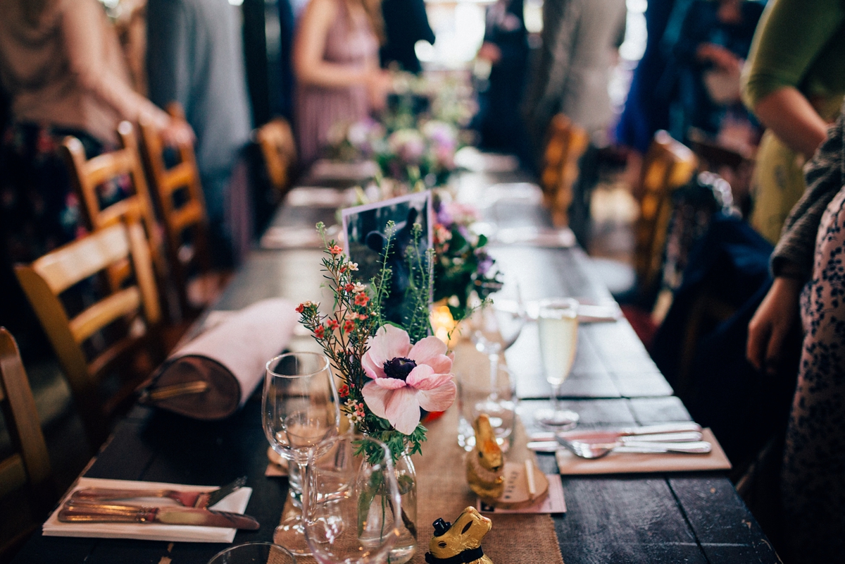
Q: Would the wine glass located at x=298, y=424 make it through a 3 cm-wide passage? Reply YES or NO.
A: NO
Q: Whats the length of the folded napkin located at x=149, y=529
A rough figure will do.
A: I'd guess 20 cm.
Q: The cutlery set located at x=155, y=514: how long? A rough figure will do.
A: It comes to about 20 cm.
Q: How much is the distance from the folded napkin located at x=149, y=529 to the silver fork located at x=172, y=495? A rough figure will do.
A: That's roughly 5 cm.
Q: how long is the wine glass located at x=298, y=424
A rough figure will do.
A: Best guess, 20 cm.
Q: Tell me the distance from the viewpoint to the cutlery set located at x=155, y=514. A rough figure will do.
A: Somewhere near 80 cm.
